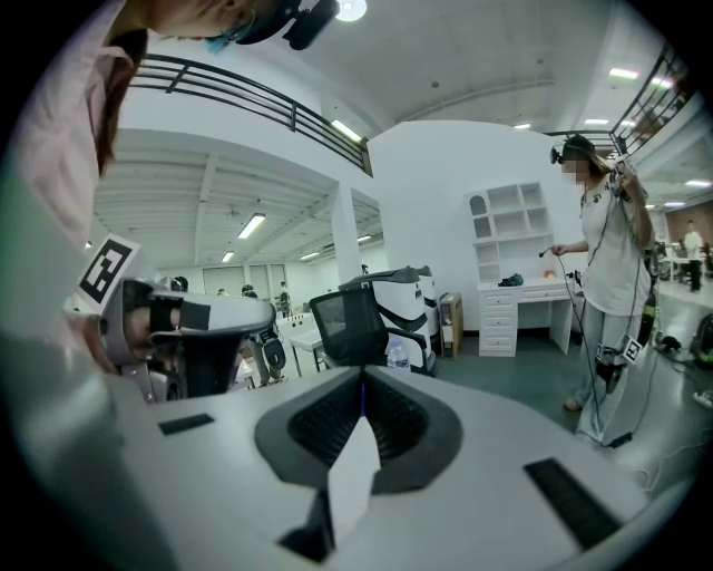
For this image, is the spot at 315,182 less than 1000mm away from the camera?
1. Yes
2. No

2

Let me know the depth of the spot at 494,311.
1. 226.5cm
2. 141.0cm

2

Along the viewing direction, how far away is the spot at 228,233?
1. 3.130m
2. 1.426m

1

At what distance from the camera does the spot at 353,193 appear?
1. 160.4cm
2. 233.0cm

2

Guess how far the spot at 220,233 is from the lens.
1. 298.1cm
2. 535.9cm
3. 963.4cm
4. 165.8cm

1

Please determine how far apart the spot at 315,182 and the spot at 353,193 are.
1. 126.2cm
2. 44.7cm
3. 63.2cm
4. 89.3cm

3

